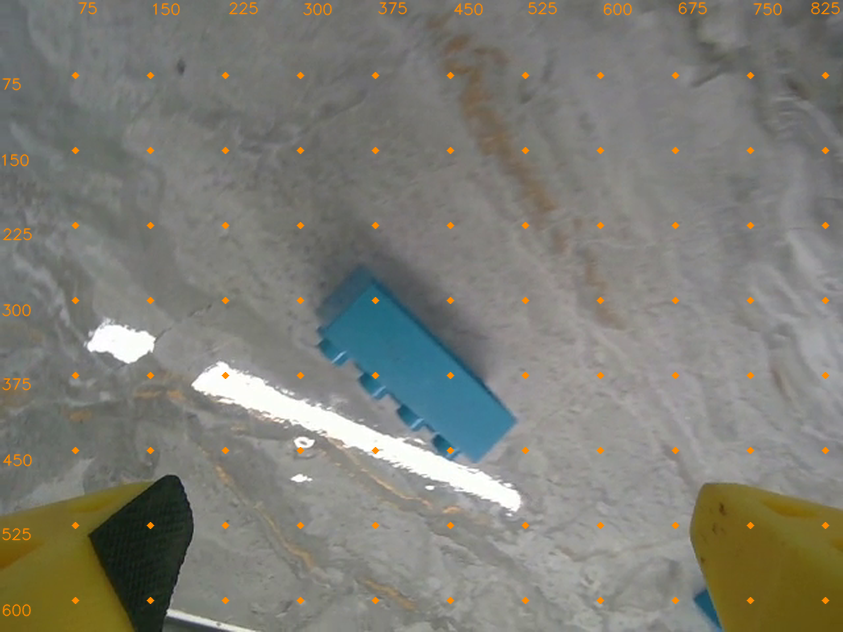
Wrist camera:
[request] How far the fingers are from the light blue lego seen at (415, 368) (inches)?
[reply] 2.4 inches
